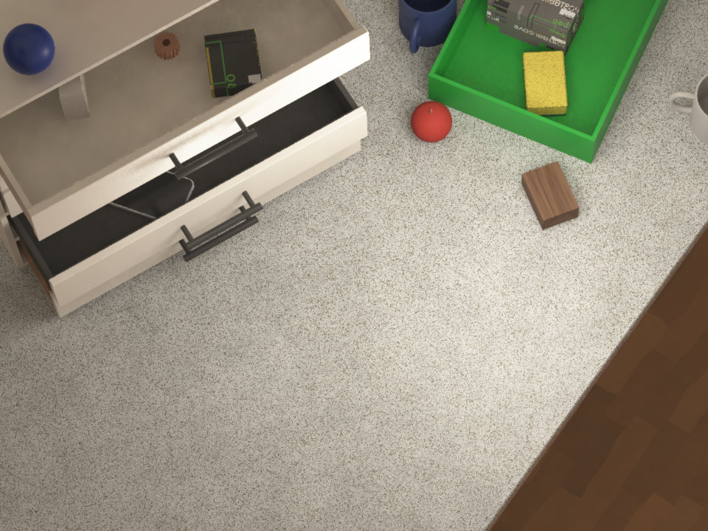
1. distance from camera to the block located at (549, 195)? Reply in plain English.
Somewhere near 377 cm.
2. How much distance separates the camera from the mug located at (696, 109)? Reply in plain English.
Roughly 378 cm from the viewpoint.
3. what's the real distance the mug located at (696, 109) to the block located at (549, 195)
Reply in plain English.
That's roughly 25 cm.
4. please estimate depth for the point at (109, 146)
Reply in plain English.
Depth: 345 cm.
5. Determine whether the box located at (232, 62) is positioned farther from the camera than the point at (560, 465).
No
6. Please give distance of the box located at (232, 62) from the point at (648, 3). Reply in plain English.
It's about 76 cm.
